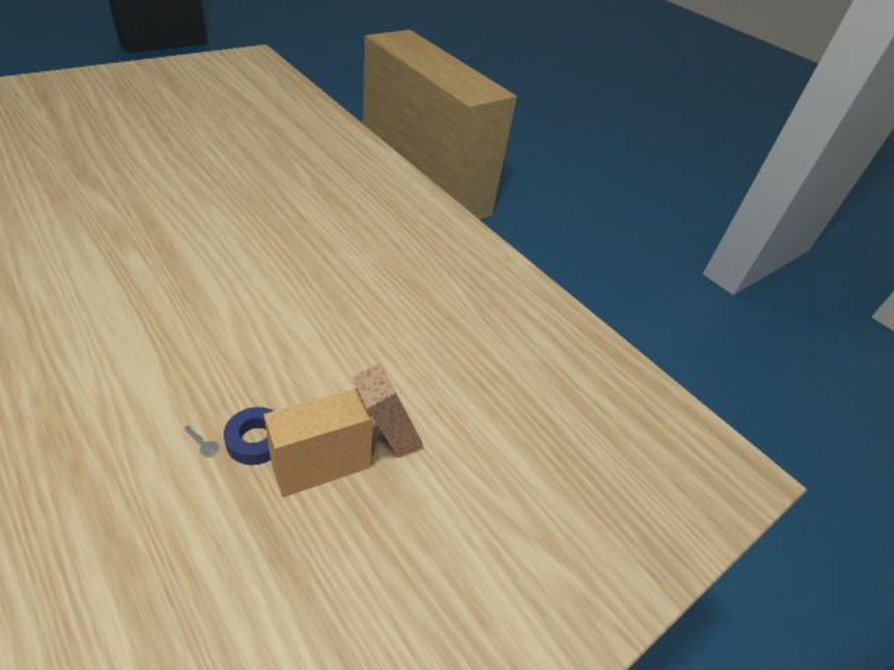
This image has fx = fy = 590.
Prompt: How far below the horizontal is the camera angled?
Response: Approximately 45 degrees.

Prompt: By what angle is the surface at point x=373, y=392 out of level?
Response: Approximately 21 degrees.

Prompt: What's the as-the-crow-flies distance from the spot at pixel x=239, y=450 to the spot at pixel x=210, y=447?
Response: Approximately 4.0cm.

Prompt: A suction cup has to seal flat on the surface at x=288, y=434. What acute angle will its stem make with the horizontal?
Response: Approximately 89 degrees.

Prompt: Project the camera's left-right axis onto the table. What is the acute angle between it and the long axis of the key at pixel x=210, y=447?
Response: Approximately 30 degrees.

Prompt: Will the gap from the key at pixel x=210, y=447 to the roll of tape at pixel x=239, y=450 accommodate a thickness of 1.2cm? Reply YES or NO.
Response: NO.

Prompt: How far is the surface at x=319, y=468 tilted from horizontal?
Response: Approximately 90 degrees.

